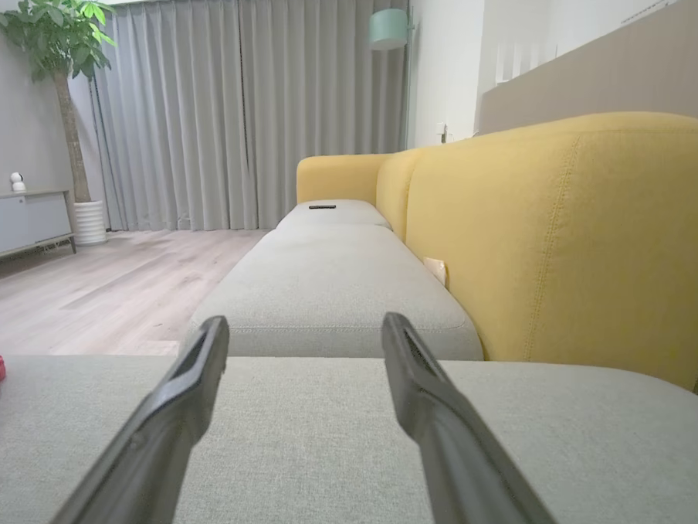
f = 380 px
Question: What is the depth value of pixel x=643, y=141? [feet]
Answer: Approximately 1.9 feet.

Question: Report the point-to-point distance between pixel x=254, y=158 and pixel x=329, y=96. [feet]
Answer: Approximately 2.9 feet.

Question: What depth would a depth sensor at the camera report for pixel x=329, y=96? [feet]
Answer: Approximately 12.0 feet.

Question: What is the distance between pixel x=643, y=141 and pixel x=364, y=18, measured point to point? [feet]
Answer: Approximately 11.7 feet.

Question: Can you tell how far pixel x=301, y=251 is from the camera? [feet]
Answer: Approximately 3.6 feet.

